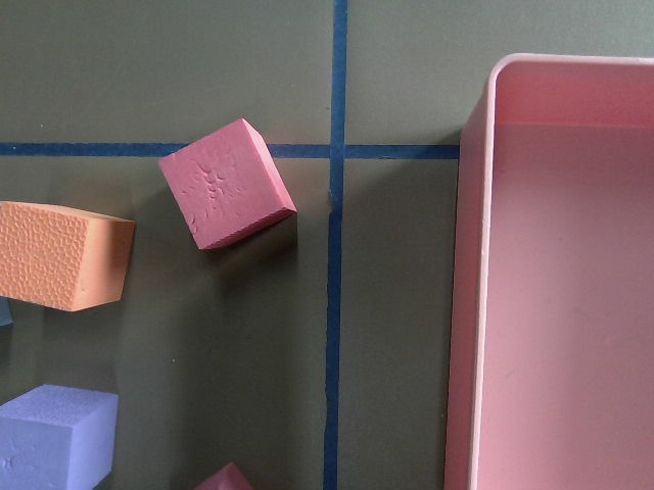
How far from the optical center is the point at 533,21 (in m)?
0.334

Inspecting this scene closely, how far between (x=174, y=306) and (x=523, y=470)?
28.1 cm

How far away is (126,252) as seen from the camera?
13.79 inches

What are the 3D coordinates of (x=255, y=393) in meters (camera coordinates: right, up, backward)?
(-0.054, -0.112, -0.352)

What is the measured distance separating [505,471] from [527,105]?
0.834ft

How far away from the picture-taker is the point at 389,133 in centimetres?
34.2

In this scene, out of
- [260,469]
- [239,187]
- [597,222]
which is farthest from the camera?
[260,469]

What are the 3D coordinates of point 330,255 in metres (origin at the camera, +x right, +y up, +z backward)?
(0.002, -0.009, -0.346)

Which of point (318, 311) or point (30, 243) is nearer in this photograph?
point (30, 243)

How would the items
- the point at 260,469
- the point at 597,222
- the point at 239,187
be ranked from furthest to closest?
the point at 260,469 → the point at 597,222 → the point at 239,187

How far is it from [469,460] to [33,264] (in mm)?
282

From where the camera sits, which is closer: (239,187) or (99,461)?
(239,187)

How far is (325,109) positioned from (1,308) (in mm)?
287

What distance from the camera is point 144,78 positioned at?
35.2 centimetres

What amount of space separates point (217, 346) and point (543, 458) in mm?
249

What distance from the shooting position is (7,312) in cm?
36.0

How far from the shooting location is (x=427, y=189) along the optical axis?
0.341 m

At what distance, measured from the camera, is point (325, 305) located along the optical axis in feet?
1.140

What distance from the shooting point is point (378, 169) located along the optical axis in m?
0.343

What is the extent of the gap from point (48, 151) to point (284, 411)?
265 mm

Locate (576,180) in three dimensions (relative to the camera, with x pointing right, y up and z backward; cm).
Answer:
(17.5, 4.5, -33.2)

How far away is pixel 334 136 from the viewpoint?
0.344m

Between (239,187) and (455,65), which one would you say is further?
(455,65)
